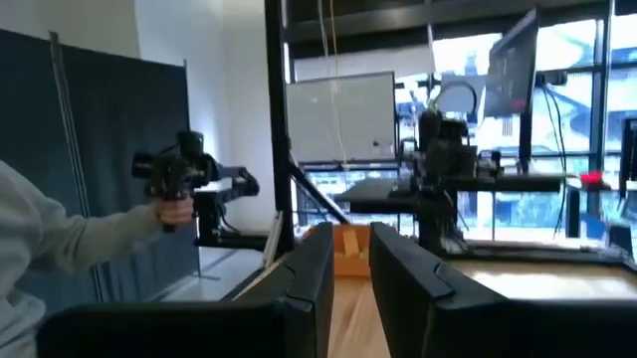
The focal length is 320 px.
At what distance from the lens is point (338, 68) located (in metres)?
3.358

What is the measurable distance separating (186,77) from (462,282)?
3043 millimetres

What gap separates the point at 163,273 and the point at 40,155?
1.183 meters

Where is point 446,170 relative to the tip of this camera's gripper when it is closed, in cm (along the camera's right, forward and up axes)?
(20.2, 45.4, 3.5)

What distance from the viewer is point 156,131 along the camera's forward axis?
241.2 cm

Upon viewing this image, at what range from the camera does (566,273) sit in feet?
2.055

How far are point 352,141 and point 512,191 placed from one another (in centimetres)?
236.9

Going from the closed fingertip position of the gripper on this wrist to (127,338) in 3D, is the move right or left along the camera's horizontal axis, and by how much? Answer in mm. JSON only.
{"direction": "left", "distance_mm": 33}

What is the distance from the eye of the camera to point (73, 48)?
1874 mm

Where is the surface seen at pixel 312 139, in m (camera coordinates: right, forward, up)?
(-0.133, 3.451, 0.427)

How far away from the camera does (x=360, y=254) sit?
2.208 ft

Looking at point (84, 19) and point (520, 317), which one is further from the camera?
point (84, 19)

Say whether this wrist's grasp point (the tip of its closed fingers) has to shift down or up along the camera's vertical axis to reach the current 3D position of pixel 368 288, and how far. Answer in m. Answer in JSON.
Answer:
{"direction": "down", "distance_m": 0.188}

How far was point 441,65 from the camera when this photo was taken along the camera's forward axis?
10.560 ft

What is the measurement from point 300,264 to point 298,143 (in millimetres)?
3470

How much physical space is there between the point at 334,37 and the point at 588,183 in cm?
248.6

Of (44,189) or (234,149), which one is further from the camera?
(234,149)

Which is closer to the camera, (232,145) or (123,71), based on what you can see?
(123,71)

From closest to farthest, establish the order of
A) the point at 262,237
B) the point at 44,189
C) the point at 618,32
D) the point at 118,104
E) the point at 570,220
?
the point at 262,237, the point at 44,189, the point at 118,104, the point at 570,220, the point at 618,32

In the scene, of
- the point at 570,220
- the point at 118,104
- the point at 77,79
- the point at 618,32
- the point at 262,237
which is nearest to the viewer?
the point at 262,237

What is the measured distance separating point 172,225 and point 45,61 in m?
1.839

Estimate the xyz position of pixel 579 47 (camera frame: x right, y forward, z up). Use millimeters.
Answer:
(2523, 3168, 1313)

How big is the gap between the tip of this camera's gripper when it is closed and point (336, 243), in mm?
671

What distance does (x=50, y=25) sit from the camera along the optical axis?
2.052 metres

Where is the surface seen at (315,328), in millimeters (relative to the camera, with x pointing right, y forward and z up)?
(-2, 61, -28)

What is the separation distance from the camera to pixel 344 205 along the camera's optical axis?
120.9 cm

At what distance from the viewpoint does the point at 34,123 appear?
5.601 ft
